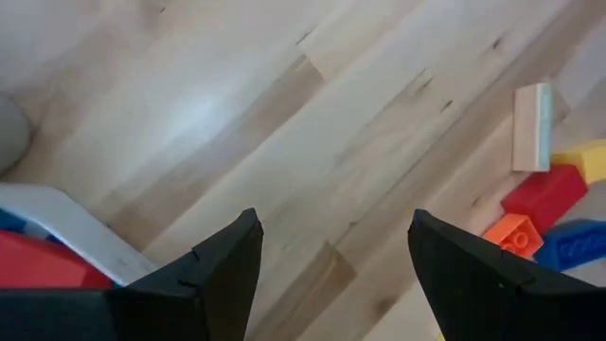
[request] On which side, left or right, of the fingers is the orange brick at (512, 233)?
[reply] right
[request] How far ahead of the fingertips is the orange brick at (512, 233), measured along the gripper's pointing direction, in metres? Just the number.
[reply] 0.132
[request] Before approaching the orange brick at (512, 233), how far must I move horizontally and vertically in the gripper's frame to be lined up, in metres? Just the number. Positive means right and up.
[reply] (0.167, -0.082)
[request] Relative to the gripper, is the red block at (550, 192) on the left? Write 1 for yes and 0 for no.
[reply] 0
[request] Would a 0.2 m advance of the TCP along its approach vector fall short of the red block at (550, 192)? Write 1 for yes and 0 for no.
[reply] 0
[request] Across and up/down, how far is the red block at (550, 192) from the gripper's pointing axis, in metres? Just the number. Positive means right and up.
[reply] (0.197, -0.048)
